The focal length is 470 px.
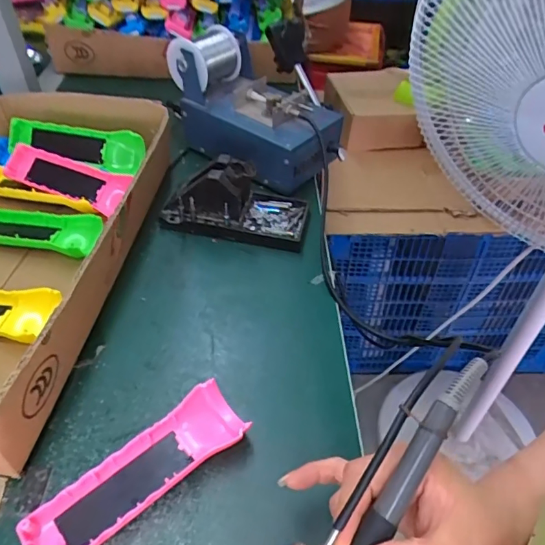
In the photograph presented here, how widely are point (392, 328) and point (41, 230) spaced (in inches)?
32.95

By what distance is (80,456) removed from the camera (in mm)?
342

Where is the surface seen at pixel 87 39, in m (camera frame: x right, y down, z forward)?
(-0.291, -0.365, 0.730)

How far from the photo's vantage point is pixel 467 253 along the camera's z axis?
0.933m

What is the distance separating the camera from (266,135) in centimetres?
53.7

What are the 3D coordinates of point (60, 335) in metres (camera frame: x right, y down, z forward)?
(-0.154, 0.046, 0.339)

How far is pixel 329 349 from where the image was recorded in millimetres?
430

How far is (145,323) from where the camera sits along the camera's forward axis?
0.430m

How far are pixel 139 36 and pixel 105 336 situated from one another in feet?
1.721

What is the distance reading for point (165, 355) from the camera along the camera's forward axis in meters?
0.405

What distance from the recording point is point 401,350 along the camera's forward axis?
1164 mm

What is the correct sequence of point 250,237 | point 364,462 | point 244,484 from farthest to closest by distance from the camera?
point 250,237, point 244,484, point 364,462

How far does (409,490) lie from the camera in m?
0.229

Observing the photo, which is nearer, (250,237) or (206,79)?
(250,237)

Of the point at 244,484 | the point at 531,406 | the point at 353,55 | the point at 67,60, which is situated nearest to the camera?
the point at 244,484

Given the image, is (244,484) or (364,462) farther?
(244,484)

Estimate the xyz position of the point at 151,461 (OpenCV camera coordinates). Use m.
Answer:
(-0.086, 0.135, 0.331)

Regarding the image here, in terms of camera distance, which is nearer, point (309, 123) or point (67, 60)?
point (309, 123)

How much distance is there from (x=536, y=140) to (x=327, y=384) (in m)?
0.302

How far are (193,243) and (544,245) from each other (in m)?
0.422

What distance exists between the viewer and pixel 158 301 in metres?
0.450

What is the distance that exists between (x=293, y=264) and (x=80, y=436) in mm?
257

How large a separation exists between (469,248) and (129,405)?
0.760 meters
